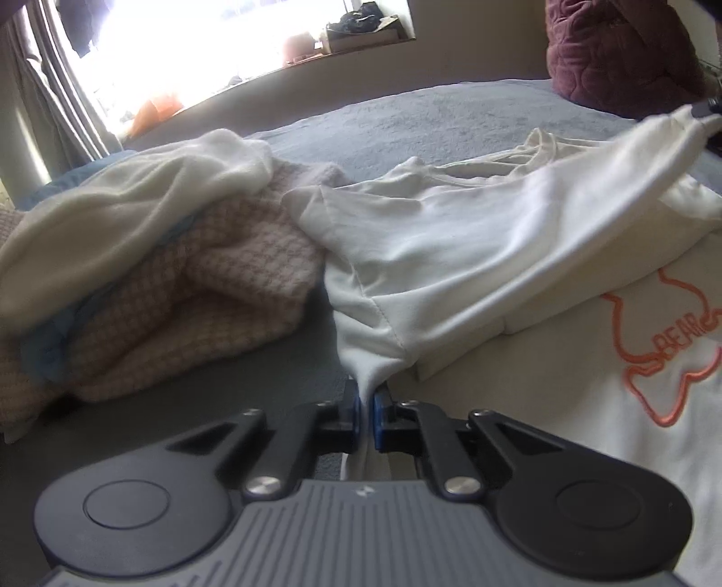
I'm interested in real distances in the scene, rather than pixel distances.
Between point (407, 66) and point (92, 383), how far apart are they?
1515 millimetres

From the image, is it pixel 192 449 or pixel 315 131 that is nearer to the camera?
pixel 192 449

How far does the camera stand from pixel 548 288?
165 millimetres

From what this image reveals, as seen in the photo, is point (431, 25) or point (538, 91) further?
point (431, 25)

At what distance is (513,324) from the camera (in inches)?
6.61

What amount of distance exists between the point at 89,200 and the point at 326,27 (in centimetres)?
154.9

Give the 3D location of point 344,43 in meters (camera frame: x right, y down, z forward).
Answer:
(-0.089, -1.184, 1.166)

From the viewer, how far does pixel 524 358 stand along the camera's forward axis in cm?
16.3

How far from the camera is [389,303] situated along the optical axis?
170mm

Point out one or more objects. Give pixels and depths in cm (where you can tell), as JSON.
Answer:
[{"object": "white sweatshirt", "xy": [474, 235], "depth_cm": 21.1}, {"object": "pink houndstooth knit", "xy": [217, 271], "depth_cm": 22.4}, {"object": "grey bed cover", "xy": [406, 122], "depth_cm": 51.3}, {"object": "maroon quilted cushion", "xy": [623, 54]}, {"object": "word BEAR", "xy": [668, 357]}, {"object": "cream fleece", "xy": [136, 212], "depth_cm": 21.4}]

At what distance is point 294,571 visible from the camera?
4.0 cm

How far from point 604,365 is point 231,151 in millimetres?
393

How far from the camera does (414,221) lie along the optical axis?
9.49 inches

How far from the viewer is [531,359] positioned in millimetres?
162

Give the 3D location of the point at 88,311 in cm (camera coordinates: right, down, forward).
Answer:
(-22.0, 0.3, 20.2)

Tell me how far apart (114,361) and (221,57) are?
2047mm

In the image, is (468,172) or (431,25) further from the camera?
(431,25)

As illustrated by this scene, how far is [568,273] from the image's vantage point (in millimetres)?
167
